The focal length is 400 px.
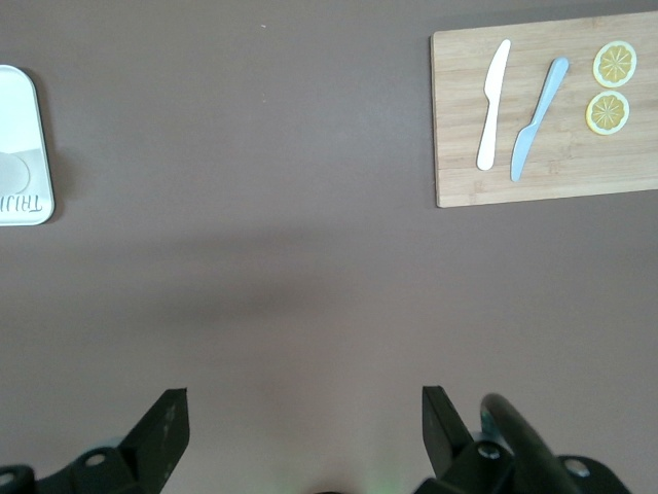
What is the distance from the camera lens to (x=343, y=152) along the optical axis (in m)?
0.576

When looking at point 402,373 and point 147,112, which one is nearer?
point 147,112

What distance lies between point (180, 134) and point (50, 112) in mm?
186

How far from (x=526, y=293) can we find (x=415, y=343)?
18.9 cm

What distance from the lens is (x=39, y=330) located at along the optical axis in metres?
0.626

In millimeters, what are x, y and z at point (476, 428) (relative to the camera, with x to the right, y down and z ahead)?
(242, 300, 659)

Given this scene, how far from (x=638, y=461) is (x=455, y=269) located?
1.560ft

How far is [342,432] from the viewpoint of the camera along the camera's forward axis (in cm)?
66.2

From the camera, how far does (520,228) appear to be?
0.598 metres

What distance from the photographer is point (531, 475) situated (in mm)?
93

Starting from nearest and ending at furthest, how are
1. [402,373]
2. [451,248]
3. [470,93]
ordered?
[470,93]
[451,248]
[402,373]

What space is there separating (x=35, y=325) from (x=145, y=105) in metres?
0.389

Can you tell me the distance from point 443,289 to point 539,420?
287 millimetres

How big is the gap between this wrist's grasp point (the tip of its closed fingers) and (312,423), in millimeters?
546

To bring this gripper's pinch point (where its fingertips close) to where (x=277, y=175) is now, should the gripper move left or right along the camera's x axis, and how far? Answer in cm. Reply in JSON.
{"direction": "left", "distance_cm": 6.8}

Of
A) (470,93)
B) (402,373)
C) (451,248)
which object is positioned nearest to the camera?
(470,93)

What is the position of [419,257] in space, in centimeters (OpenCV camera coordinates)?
(13.5, 1.4, 60.6)

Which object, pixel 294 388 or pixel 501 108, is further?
pixel 294 388

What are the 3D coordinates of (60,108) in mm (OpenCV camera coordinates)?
(-387, -200, 562)

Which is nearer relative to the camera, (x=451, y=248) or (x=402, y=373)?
(x=451, y=248)

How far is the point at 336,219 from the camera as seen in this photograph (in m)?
0.595

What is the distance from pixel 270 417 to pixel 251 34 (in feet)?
1.920

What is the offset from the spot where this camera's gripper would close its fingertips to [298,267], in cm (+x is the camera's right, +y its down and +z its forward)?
(-3.9, -3.2, 44.4)

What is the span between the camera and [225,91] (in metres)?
0.560

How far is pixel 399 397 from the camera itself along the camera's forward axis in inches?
25.60

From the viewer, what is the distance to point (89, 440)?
66.3 cm

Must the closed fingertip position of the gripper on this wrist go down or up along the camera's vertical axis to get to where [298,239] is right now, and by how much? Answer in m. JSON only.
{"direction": "up", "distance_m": 0.074}
